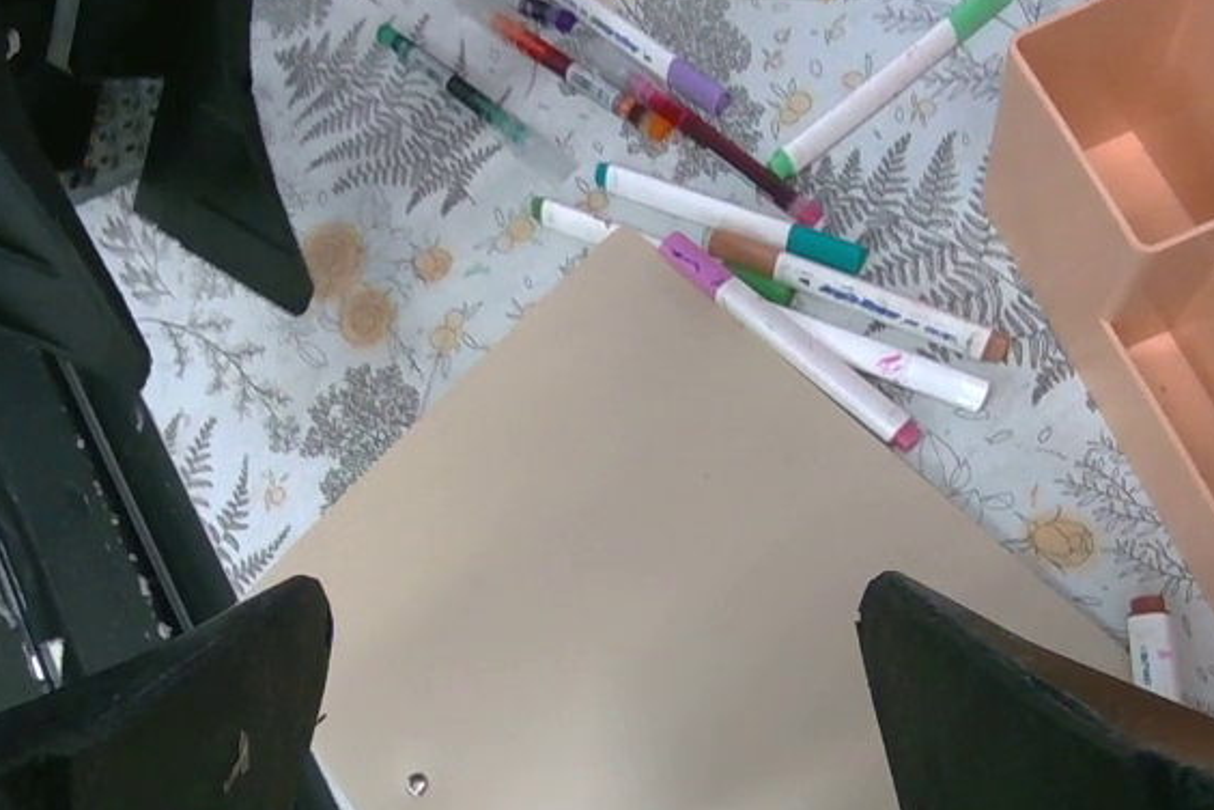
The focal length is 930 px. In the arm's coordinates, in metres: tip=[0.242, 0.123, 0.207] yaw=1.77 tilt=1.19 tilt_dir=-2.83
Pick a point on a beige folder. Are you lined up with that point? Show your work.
Beige folder: pixel (599, 556)
Going straight down, the gripper lands at: (752, 690)
Error right in the image ~ -0.056 m
Error up in the image ~ 0.052 m
Image right, in the arm's axes = (cos(yaw), sin(yaw)) = (cos(1.77), sin(1.77)) = (-0.198, 0.980)
Image up, in the arm's axes = (-sin(yaw), cos(yaw)) = (-0.980, -0.198)
Move = error right * image right + error up * image up = -0.056 * (-0.198, 0.980) + 0.052 * (-0.980, -0.198) = (-0.040, -0.065) m
Target = tip + move = (0.242, 0.123) + (-0.040, -0.065) = (0.202, 0.058) m
Length of the move = sqrt((-0.040)**2 + (-0.065)**2) = 0.076 m
Lined up (within 0.02 m)? 0.076 >= 0.02, so no
